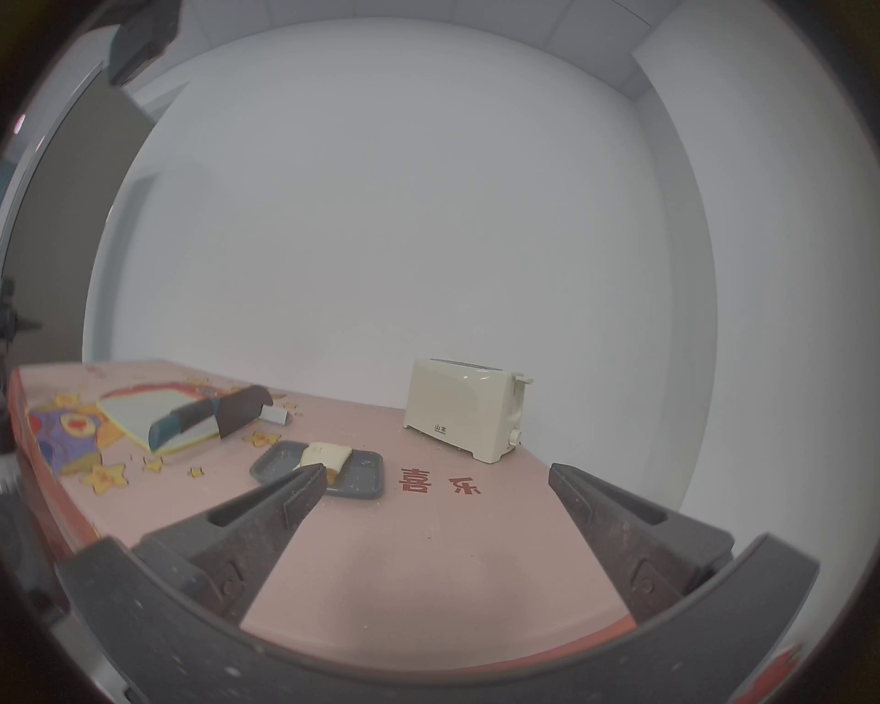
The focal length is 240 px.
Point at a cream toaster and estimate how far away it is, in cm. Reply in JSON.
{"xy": [464, 406], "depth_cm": 41.9}
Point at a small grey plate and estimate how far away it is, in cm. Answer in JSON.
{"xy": [362, 482], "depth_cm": 26.8}
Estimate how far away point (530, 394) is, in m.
0.72
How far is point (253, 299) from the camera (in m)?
0.60
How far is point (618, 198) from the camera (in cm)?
75.5
